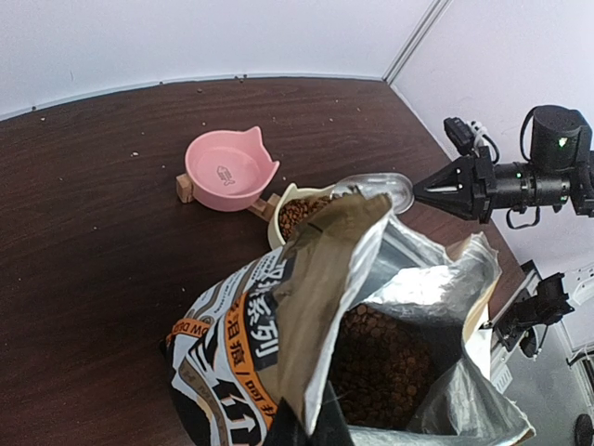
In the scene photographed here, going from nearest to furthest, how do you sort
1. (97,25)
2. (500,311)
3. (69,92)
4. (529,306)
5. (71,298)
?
1. (71,298)
2. (97,25)
3. (69,92)
4. (529,306)
5. (500,311)

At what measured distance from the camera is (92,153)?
1.338 ft

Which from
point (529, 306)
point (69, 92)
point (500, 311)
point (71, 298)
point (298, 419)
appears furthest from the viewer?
point (500, 311)

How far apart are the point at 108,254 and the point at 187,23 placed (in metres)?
0.441

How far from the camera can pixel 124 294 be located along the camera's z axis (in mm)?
338

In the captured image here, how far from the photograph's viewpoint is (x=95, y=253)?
345 mm

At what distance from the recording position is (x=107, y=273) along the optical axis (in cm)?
34.0

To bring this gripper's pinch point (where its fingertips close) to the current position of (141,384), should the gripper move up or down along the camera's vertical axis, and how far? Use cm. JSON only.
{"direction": "down", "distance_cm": 12.1}

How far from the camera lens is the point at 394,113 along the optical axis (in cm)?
78.6

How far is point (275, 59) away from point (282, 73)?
45 millimetres

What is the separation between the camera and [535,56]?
53.5 cm

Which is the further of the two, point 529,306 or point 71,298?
point 529,306

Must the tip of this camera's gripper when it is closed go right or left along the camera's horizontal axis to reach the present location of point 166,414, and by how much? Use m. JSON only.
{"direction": "left", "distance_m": 0.158}

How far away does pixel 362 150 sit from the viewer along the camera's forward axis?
2.098ft

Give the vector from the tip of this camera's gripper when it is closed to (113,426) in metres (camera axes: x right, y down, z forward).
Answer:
(-0.215, 0.164, 0.164)

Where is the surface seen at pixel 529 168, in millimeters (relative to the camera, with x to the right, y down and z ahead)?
(269, -76, 303)

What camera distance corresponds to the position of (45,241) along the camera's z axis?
12.59 inches

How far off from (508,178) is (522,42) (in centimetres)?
56.2

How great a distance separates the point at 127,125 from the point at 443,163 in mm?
730

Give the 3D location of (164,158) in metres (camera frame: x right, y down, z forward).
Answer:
(-0.224, -0.117, 0.455)

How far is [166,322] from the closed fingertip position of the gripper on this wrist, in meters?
0.306

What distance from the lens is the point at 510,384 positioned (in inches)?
18.81

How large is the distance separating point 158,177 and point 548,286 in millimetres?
725

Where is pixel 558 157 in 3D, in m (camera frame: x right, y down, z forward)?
(0.272, -0.080, 0.253)

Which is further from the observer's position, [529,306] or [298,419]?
[529,306]

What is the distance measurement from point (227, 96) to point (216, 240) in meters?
0.330

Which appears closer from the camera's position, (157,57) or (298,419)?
(298,419)
